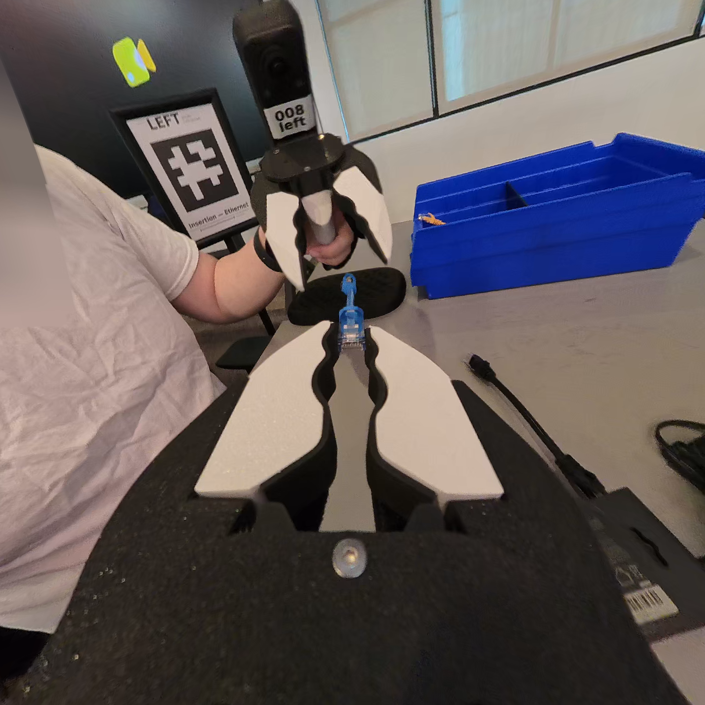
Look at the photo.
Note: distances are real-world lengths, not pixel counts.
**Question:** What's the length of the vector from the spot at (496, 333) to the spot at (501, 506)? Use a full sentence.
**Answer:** Going straight from the spot at (496, 333) to the spot at (501, 506) covers 298 millimeters.

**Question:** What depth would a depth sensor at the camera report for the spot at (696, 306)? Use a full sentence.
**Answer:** The range from the camera to the spot at (696, 306) is 280 millimeters.

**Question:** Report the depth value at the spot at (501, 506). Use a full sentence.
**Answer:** Looking through the camera, the spot at (501, 506) is about 60 millimeters away.

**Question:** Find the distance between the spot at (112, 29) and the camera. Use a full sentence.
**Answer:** In this image, the depth of the spot at (112, 29) is roughly 1238 millimeters.

